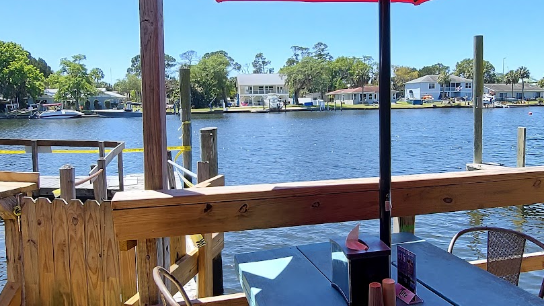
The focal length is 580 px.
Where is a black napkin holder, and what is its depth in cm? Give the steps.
Position in the image: (358, 268)
Edge pixels: (343, 298), (375, 239)
Size in the image = √((375 − 343)² + (298 − 239)²) = 67 px
Physical size ≈ 20.2 cm
Distance from the camera = focal length × physical size ÷ size in the image = 580 × 20.2 ÷ 67 = 174.9 cm
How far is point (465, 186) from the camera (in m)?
2.478
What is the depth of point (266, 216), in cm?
229.2
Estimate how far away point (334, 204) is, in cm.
236.5
